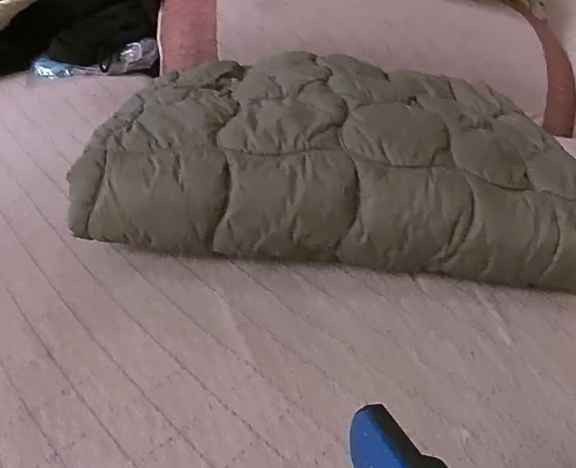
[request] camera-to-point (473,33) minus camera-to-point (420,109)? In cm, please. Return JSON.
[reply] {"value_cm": 33.2}
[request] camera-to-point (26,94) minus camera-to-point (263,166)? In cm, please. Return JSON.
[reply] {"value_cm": 30.7}
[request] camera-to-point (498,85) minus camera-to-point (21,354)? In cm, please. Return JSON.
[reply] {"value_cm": 51.6}
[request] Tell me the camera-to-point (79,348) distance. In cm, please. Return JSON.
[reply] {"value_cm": 30.1}
